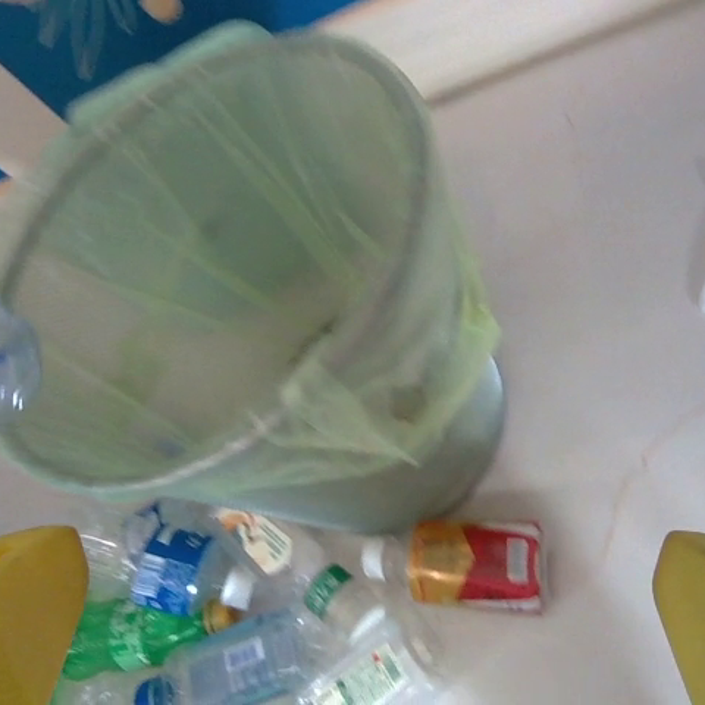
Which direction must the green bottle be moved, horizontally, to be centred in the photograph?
right
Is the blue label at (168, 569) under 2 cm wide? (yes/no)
no
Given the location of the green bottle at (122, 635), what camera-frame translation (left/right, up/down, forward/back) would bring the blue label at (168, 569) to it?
4.6 cm to the left, 6.4 cm down, 2.7 cm forward
